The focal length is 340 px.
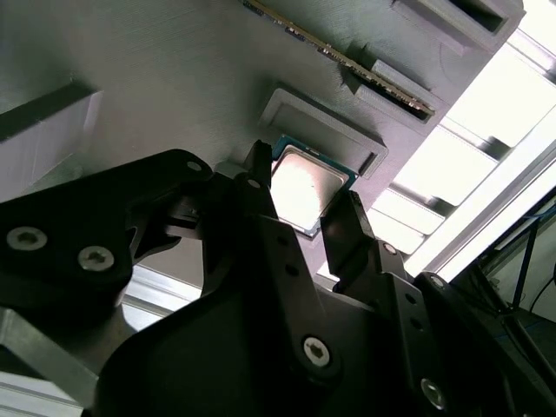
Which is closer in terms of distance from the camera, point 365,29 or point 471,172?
point 365,29

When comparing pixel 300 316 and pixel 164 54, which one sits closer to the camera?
pixel 300 316

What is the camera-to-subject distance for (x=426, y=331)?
83 mm

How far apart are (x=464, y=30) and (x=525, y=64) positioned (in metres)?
0.06

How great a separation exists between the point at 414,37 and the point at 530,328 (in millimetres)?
1665

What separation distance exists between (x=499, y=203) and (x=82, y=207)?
202 mm

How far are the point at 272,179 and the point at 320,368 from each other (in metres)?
0.09

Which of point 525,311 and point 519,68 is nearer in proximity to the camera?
point 519,68

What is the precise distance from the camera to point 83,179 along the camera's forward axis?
0.275 feet

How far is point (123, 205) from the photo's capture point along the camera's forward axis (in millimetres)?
82

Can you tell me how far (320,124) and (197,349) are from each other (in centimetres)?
11.2

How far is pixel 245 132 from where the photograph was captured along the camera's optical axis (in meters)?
0.16

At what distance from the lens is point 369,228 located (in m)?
0.13

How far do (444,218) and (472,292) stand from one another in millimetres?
1110

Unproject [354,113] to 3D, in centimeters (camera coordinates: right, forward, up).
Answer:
(3.5, 15.5, 4.2)

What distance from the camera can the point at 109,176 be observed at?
88 millimetres

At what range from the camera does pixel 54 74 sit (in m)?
0.15

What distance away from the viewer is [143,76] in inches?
5.86

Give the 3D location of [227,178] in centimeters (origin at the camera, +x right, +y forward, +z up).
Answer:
(-1.7, 12.0, 1.0)

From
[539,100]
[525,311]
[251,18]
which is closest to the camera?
[251,18]

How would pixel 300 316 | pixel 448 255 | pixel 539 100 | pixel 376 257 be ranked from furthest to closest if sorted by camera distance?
pixel 448 255 > pixel 539 100 > pixel 376 257 > pixel 300 316

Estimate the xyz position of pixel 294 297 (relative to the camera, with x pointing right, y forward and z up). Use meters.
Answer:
(0.004, 0.072, -0.019)

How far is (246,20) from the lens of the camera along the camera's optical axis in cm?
13.6
